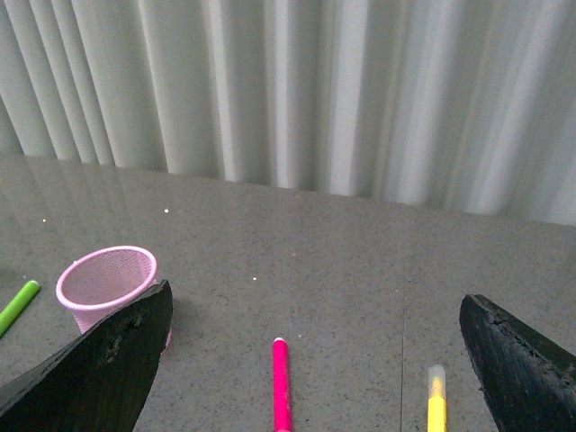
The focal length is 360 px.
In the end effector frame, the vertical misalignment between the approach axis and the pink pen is 23.4 centimeters down.
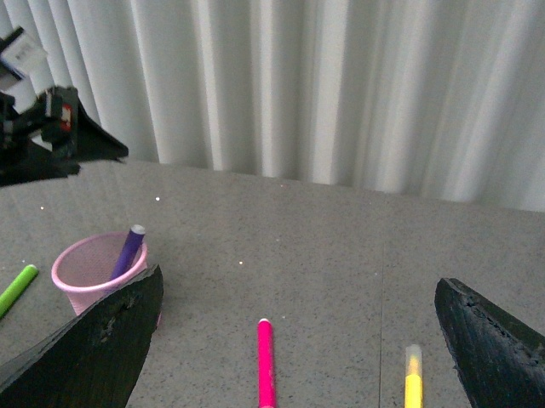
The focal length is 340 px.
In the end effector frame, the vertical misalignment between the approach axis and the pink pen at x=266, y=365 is 23.1 centimeters down.
